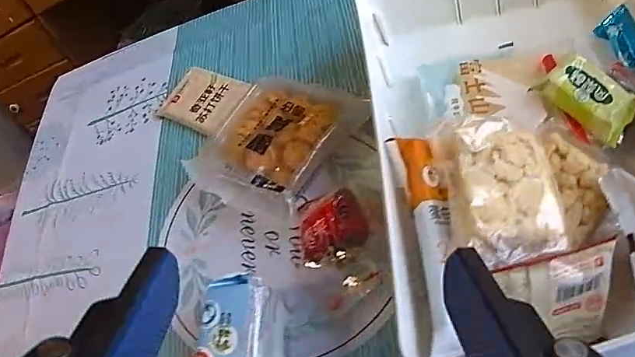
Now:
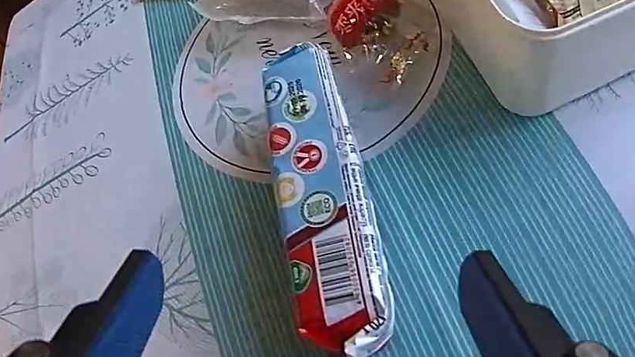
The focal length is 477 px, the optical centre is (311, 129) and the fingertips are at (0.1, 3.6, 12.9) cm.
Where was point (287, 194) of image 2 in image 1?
out of view
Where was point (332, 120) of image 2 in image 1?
out of view
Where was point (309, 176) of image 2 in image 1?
out of view
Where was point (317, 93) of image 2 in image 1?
[240, 333]
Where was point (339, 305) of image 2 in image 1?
out of view
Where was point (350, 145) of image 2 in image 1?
out of view
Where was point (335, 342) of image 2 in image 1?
out of view
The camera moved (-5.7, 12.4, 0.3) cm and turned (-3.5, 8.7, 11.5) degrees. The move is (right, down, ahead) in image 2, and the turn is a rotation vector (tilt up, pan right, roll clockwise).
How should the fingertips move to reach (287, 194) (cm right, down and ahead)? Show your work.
Match in image 1: out of view, so can't triangulate
Estimated depth ≈ 21.6 cm
Right of the camera = (x - centre x) × depth / focal length = (287 - 311) × 21.6 / 477 = -1.1 cm
Down from the camera = (y - centre y) × depth / focal length = (194 - 129) × 21.6 / 477 = 2.9 cm
Offset = (right, down, depth) - fingertips = (-1.1, 2.9, 21.6) - (0.1, 3.6, 12.9) = (-1.2, -0.7, 8.7) cm
Between the fingers? no
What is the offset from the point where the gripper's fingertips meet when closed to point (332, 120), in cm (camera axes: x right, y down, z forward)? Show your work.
Match in image 1: out of view, so can't triangulate
Estimated depth ≈ 22.8 cm
Right of the camera = (x - centre x) × depth / focal length = (332 - 311) × 22.8 / 477 = 1.0 cm
Down from the camera = (y - centre y) × depth / focal length = (120 - 129) × 22.8 / 477 = -0.4 cm
Offset = (right, down, depth) - fingertips = (1.0, -0.4, 22.8) - (0.1, 3.6, 12.9) = (0.9, -4.0, 9.9) cm
Between the fingers? no
